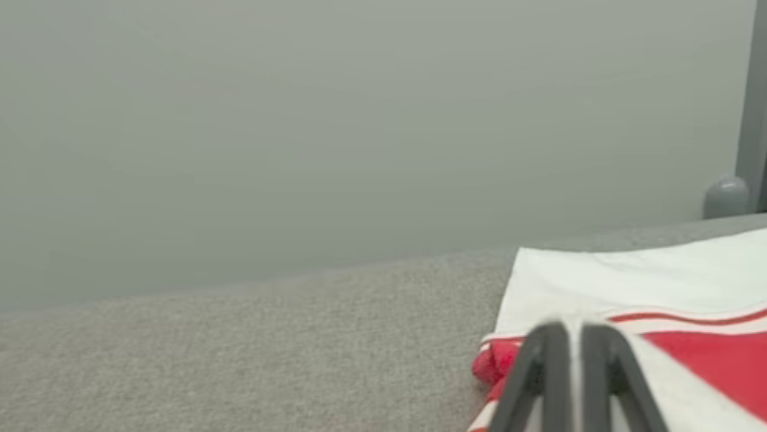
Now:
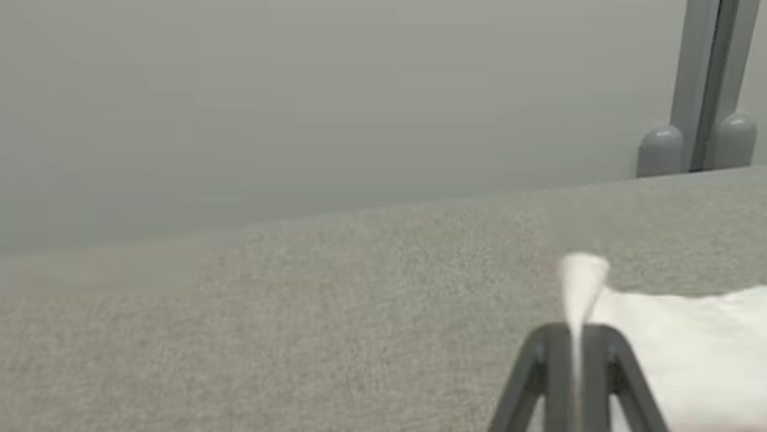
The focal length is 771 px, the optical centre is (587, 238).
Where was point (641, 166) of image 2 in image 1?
[707, 213]
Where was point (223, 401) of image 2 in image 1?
[320, 426]
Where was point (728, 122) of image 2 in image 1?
out of view
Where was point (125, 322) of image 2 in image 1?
[223, 353]
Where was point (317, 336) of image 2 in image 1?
[409, 364]
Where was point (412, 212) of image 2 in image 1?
[495, 250]
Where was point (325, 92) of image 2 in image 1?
[400, 152]
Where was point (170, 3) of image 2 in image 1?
[258, 69]
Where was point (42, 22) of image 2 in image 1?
[140, 89]
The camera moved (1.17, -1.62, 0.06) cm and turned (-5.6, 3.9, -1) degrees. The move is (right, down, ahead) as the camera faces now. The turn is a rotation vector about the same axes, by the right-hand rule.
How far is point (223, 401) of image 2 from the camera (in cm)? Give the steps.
In image 1: (320, 426)
Lens distortion: small
Corrected for the turn = (320, 426) rotated by (5.6, -3.9, 1) degrees = (263, 346)
Disparity in y = 346 - 401 = -55 px
Pixels from centre = 346 - 238 = 108 px
Depth = (focal length * move down - pixels from centre * move ahead) / disparity = (771 * (-1.62) - 108 * 0.06) / (-55) = (-1249.02 - 6.48) / (-55) = -1255.5 / (-55) = 22.8 cm
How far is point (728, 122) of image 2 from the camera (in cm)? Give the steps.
In image 1: out of view, so can't triangulate
Estimated depth ≈ 64.2 cm
